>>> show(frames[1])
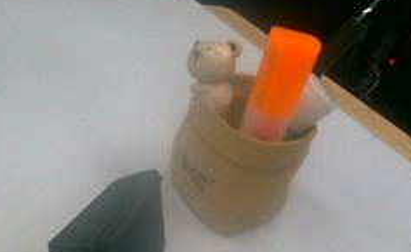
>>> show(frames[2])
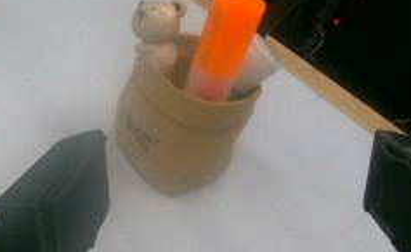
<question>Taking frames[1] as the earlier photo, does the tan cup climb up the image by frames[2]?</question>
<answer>yes</answer>
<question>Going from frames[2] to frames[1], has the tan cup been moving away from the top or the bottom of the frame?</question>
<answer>the top</answer>
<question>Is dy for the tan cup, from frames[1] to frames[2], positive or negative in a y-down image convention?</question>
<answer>negative</answer>
